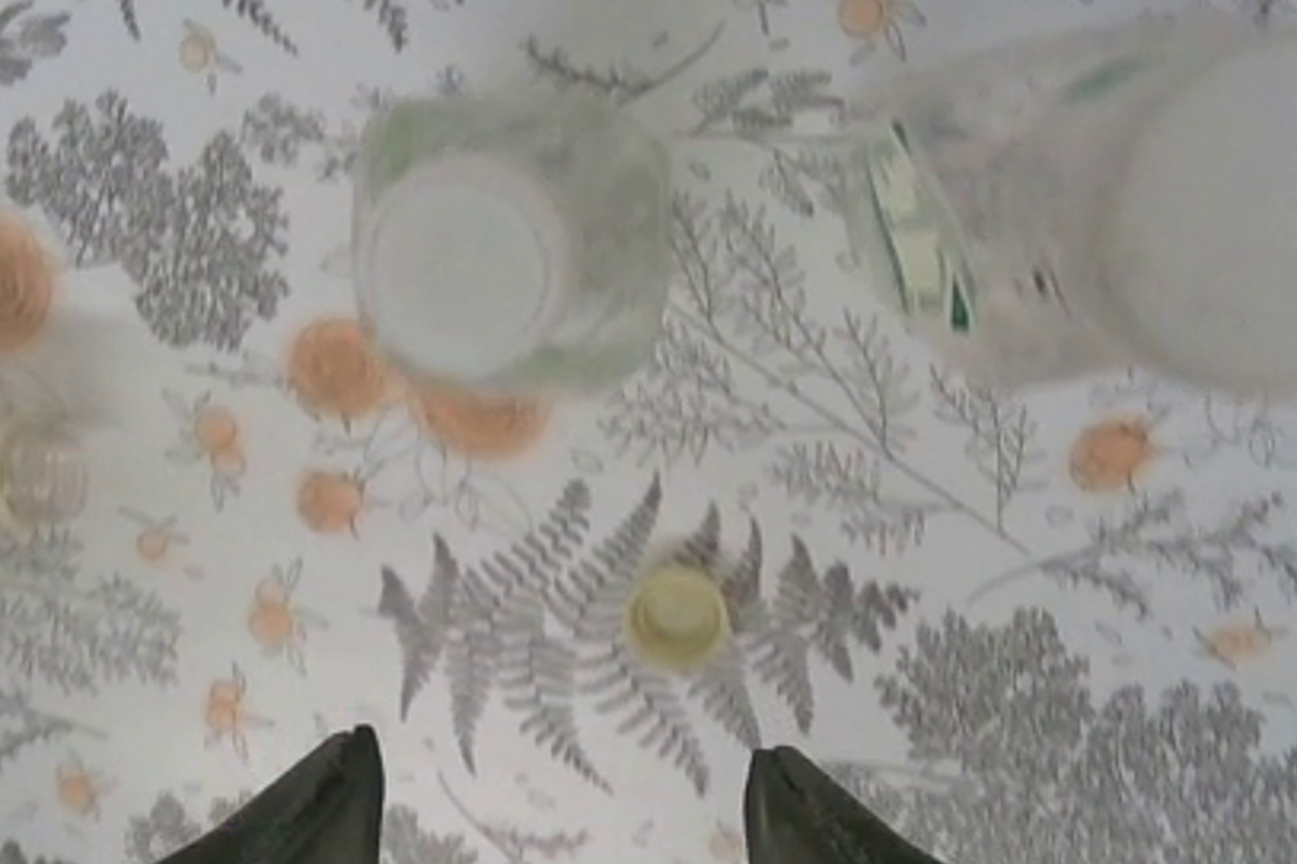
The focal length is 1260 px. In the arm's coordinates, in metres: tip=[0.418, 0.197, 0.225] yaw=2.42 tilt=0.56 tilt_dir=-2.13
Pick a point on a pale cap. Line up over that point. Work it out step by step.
Pale cap: pixel (673, 613)
Spot straight below the gripper: (656, 433)
Error right in the image ≈ 0.007 m
Error up in the image ≈ -0.053 m
Image right, in the arm's axes = (cos(yaw), sin(yaw)) = (cos(2.42), sin(2.42)) = (-0.751, 0.661)
Image up, in the arm's axes = (-sin(yaw), cos(yaw)) = (-0.661, -0.751)
Move = error right * image right + error up * image up = 0.007 * (-0.751, 0.661) + (-0.053) * (-0.661, -0.751) = (0.030, 0.044) m
New position = tip + move = (0.418, 0.197) + (0.030, 0.044) = (0.448, 0.241) m
Length of the move = sqrt(0.030^2 + 0.044^2) = 0.053 m
Lined up to begin with (within 0.02 m)? 0.053 >= 0.02, so no
